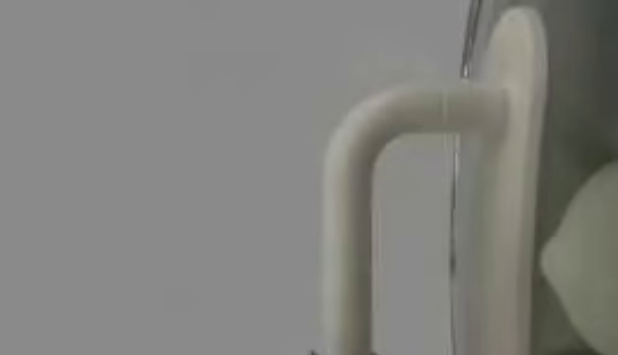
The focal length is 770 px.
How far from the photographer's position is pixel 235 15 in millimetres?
471

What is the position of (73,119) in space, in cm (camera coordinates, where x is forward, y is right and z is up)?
(48.6, -14.9, 3.7)

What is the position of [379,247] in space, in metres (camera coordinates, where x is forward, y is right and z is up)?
(0.502, 0.047, -0.046)

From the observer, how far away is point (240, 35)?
47.3 centimetres

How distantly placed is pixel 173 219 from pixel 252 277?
63 mm

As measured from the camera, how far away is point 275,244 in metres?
0.495

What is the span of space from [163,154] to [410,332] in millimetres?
200

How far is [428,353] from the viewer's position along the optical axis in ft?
1.676

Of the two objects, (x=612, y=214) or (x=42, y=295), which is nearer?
(x=612, y=214)

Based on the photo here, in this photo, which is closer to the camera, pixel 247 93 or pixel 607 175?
pixel 607 175

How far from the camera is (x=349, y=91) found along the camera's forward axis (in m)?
0.480

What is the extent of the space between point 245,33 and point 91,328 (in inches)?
8.56

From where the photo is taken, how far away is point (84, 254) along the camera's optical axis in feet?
1.635

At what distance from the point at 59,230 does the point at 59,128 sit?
6.6 cm

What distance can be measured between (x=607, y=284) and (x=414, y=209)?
24.3 centimetres

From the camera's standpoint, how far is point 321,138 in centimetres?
48.5

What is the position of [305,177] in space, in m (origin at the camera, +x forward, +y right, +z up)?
(0.489, -0.002, 0.000)

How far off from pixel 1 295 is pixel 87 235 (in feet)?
0.235

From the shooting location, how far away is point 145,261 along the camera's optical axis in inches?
19.59

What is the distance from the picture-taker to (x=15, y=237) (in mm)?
498
